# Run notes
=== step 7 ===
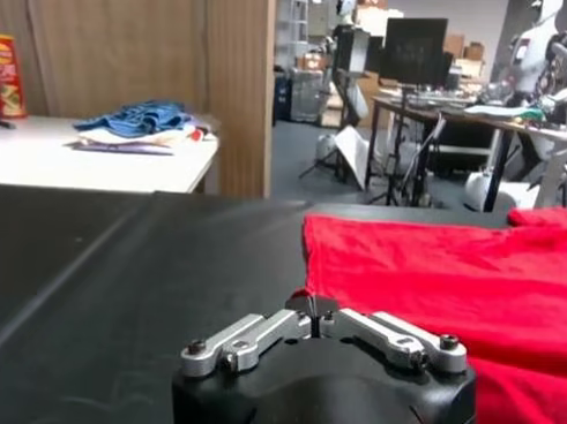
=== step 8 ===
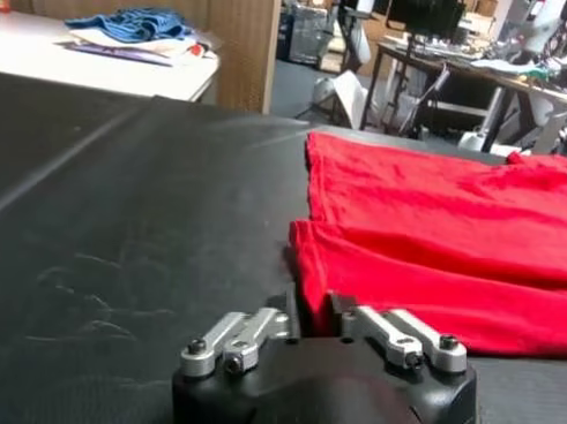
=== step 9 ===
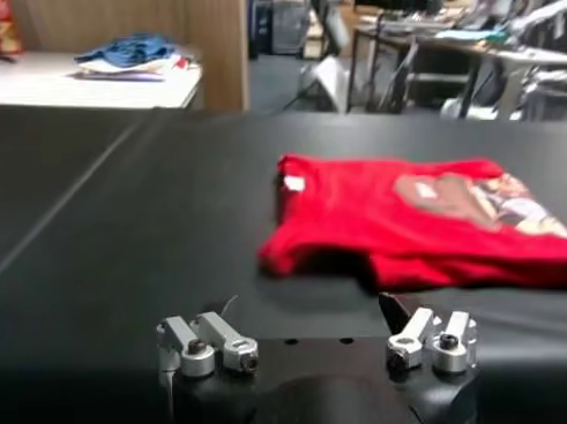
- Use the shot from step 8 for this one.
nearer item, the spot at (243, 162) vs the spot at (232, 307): The spot at (232, 307)
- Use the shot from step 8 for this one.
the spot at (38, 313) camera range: 19 centimetres
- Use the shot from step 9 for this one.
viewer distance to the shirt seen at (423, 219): 35 centimetres
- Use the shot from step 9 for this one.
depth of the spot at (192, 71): 105 centimetres
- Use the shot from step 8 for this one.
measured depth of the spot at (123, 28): 77 centimetres
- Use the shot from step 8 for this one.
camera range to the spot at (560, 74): 231 centimetres
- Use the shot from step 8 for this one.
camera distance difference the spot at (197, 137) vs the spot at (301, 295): 19 centimetres
